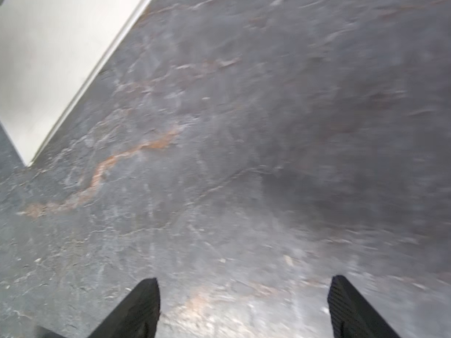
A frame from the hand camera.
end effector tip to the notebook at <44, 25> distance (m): 0.268
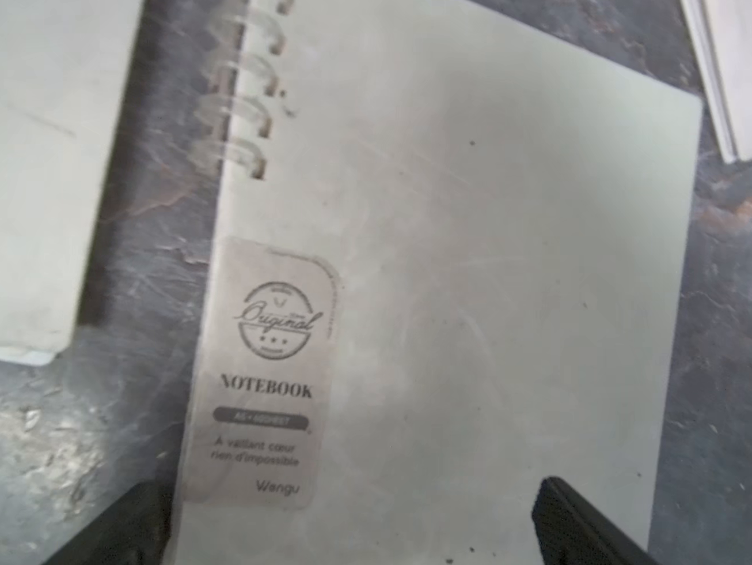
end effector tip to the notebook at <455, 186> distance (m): 0.090
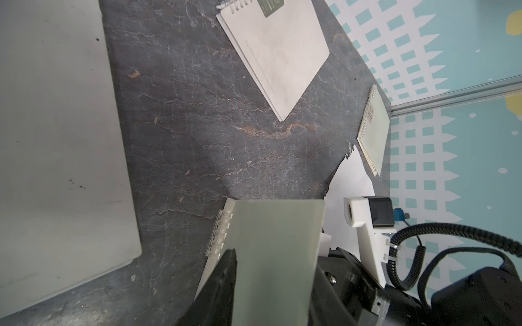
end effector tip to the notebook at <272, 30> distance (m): 0.283
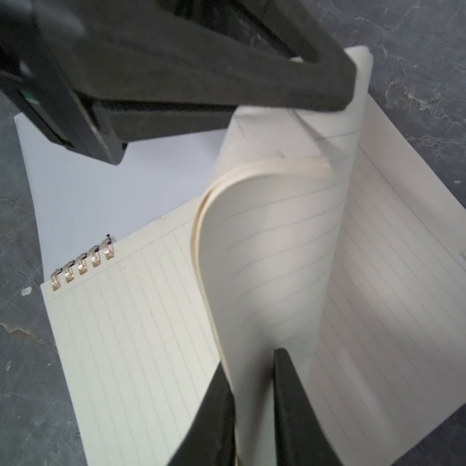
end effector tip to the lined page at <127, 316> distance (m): 0.118
